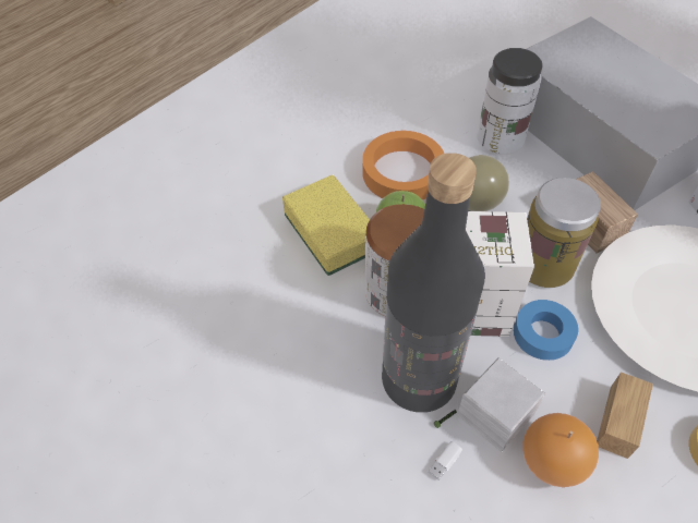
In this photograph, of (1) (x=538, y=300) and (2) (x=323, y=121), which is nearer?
(1) (x=538, y=300)

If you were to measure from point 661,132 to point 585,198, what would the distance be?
16.9 cm

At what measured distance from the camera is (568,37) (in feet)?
2.833

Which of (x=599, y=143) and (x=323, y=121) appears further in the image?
(x=323, y=121)

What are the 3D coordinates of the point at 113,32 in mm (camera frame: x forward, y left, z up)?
(2565, 907, 886)

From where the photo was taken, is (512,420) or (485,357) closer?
(512,420)

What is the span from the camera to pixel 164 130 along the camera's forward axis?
0.902 m

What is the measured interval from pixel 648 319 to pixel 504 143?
0.274 m

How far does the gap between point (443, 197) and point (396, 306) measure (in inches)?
4.88

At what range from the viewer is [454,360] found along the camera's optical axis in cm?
58.4

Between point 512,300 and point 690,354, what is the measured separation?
0.201 meters

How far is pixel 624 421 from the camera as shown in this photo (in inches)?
24.33

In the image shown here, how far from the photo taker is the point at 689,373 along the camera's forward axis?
668 millimetres

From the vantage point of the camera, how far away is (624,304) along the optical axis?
2.364 ft

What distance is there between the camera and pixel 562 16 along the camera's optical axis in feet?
3.404

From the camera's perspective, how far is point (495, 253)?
61.5cm

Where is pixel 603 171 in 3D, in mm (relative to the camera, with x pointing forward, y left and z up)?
(810, -304, 108)
